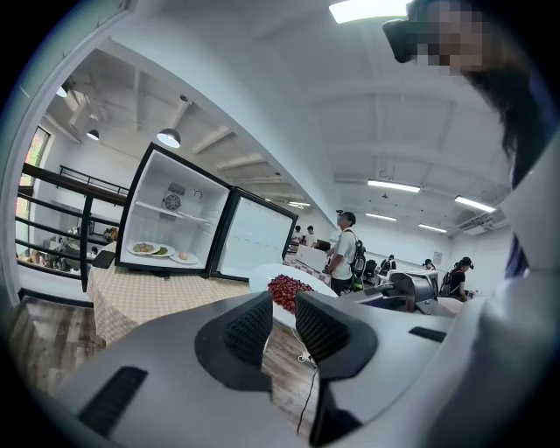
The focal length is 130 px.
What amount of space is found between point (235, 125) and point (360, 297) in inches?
74.53

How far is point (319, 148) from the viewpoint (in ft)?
9.856

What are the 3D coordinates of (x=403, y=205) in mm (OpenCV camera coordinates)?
(4590, -772, 3882)

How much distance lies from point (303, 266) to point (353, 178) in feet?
11.933

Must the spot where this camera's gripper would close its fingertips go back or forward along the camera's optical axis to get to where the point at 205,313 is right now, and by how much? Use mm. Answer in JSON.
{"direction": "back", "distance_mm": 46}

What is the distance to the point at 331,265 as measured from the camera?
1512 millimetres

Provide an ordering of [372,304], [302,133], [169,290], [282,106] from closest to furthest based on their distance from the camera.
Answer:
[372,304], [169,290], [282,106], [302,133]

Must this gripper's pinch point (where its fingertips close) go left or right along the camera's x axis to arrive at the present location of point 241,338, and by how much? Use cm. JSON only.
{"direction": "left", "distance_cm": 3.2}

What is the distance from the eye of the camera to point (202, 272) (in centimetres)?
58.9

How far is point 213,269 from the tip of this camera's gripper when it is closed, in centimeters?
60.9

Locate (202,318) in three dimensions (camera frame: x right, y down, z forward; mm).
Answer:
(-44, 52, 58)

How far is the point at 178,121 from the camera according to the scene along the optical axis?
2.746 meters

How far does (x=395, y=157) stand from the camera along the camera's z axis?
2.421m

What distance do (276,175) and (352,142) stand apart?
273.7 centimetres

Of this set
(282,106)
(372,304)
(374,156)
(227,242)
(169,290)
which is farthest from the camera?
(374,156)

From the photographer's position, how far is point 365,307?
0.065 metres

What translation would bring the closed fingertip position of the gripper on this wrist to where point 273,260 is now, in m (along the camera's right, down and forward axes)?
(-0.054, 0.150, 0.648)

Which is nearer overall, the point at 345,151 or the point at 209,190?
the point at 209,190

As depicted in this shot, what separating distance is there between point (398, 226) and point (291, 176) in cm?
544.6

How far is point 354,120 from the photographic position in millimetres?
2102

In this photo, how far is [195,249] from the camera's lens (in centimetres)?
66.4

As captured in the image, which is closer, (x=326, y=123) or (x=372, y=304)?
(x=372, y=304)

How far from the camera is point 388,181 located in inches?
92.04

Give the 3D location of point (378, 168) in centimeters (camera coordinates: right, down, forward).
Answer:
(271.3, -160.6, 304.1)

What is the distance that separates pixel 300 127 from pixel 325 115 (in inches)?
27.30

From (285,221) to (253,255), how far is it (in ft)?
0.878
